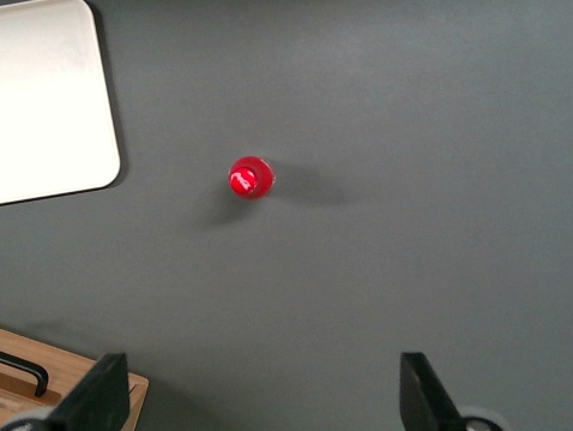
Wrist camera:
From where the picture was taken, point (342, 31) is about 0.64 metres away.
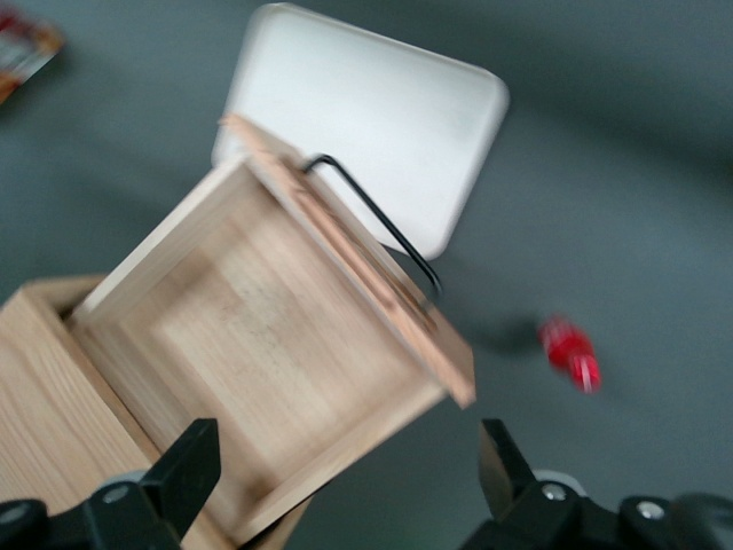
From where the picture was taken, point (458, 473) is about 0.66 metres away.
